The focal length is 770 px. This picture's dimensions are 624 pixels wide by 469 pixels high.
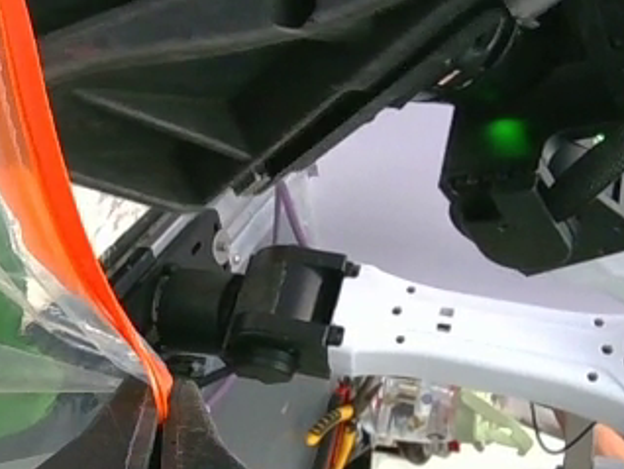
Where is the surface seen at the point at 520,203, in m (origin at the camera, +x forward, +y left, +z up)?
(0.267, -0.067, 0.010)

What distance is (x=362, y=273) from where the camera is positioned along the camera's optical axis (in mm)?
506

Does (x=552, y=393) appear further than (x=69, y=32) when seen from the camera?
Yes

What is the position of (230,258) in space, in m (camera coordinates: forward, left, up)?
(0.666, 0.071, -0.021)

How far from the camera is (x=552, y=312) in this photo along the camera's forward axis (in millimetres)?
476

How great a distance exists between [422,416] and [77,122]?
968mm

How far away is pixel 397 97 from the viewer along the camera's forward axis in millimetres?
192

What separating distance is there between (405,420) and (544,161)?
2.827ft

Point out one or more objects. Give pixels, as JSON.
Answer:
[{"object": "red-orange zipper", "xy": [20, 134]}]

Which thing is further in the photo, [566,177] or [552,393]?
[552,393]

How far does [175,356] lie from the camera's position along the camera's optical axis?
56.8 cm

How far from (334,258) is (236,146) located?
1.100 feet

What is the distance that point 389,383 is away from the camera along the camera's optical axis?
40.80 inches

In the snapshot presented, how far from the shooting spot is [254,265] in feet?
1.718

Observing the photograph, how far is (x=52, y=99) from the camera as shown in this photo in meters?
0.153

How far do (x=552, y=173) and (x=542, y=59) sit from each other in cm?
4.2

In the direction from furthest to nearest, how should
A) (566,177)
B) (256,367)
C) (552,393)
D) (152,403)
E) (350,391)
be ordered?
(350,391) → (256,367) → (552,393) → (566,177) → (152,403)

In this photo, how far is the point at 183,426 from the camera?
0.108m
